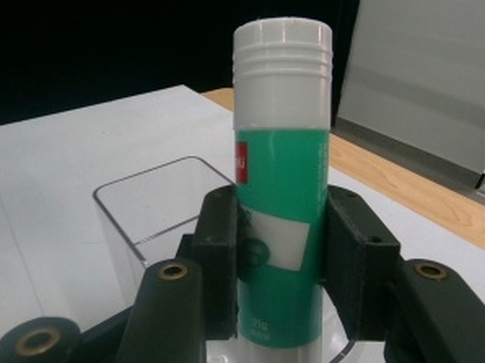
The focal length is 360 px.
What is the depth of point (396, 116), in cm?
165.4
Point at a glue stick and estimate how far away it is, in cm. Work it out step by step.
Position in the image: (284, 52)
Edge pixels: (241, 204), (324, 204)
Apparent size = 324 - 241 = 83 px
Real size: about 2.1 cm
Depth = focal length * real size / apparent size = 360 * 2.1 / 83 = 9.1 cm
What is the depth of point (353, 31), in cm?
165.0
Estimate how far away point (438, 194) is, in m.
0.391
